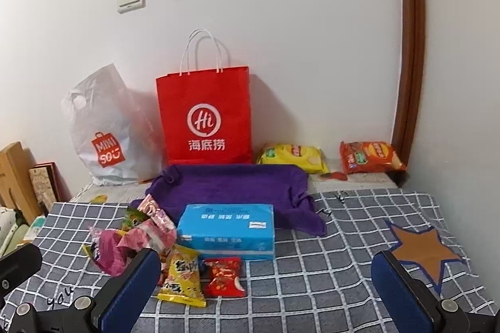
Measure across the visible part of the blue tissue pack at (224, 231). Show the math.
Real span ~ 15.0 cm
Edges: (177, 231), (274, 231)
Apparent span = 274 - 177 = 97 px
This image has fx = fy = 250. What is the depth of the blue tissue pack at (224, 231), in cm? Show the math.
Distance from the camera = focal length * real span / apparent span = 250 * 15.0 / 97 = 38.7 cm
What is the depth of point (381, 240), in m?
0.410
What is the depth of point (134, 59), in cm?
57.4
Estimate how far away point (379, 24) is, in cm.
55.5
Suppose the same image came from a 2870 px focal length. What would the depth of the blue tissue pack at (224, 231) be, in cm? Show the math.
Distance from the camera = focal length * real span / apparent span = 2870 * 15.0 / 97 = 443.8 cm
